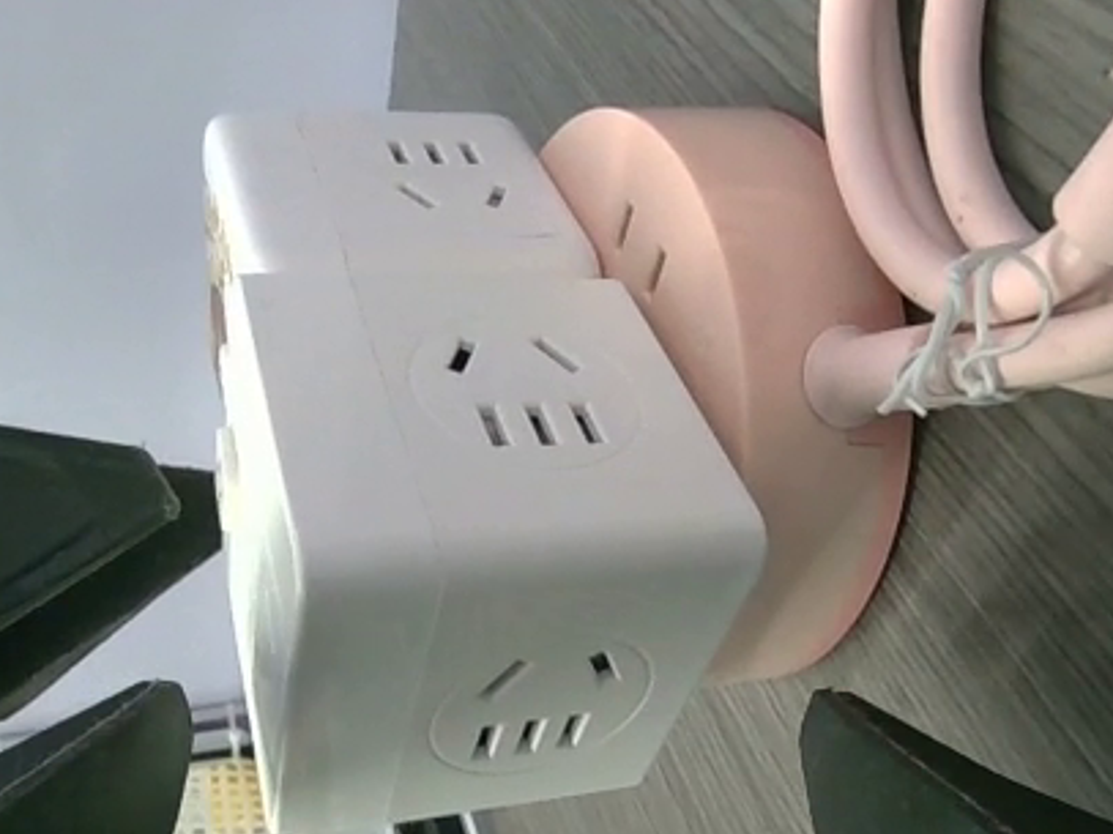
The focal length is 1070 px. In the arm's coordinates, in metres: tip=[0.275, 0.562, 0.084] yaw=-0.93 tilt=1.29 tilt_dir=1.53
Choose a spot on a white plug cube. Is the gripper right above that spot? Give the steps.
White plug cube: at (496, 537)
Where the gripper would land: (518, 701)
Offset right in the picture ≈ 0.020 m (as if seen from straight overhead; perspective puts the point's pixel left of the landing spot)
Offset up in the picture ≈ 0.028 m
Picture right, in the arm's axes = (cos(yaw), sin(yaw)) = (cos(-0.93), sin(-0.93)) = (0.598, -0.802)
Picture up, in the arm's axes = (-sin(yaw), cos(yaw)) = (0.802, 0.598)
Move = offset right · picture right + offset up · picture up = 0.020 · (0.598, -0.802) + 0.028 · (0.802, 0.598) = (0.034, 0.001) m
Goal = tip + move = (0.275, 0.562) + (0.034, 0.001) = (0.309, 0.563) m
Distance to move = √(0.034² + 0.001²) = 0.034 m
Lined up (within 0.02 m)? 0.034 ≥ 0.02, so no
